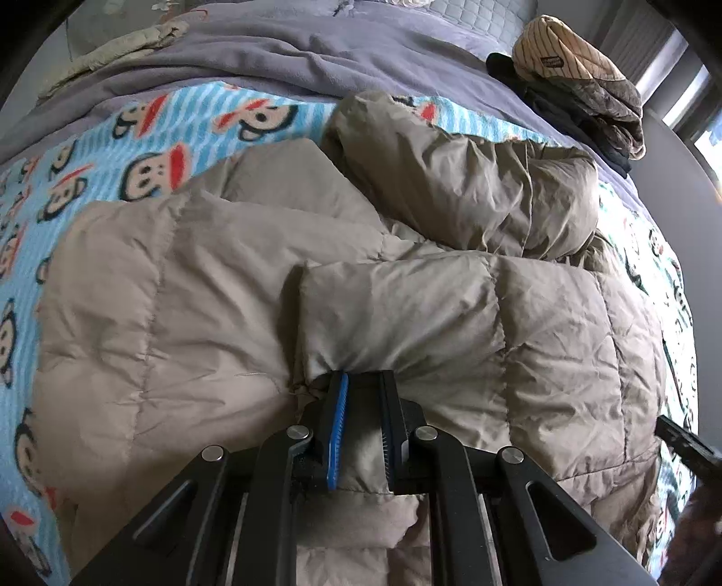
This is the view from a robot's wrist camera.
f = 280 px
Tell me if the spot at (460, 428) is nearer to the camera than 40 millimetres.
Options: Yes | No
No
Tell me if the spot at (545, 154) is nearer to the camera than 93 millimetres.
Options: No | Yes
No
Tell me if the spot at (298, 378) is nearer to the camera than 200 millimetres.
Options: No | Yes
Yes
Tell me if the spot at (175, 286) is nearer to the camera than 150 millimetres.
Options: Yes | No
Yes
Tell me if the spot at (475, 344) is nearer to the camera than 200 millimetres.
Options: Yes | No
Yes
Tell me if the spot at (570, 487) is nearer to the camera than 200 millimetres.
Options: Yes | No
Yes
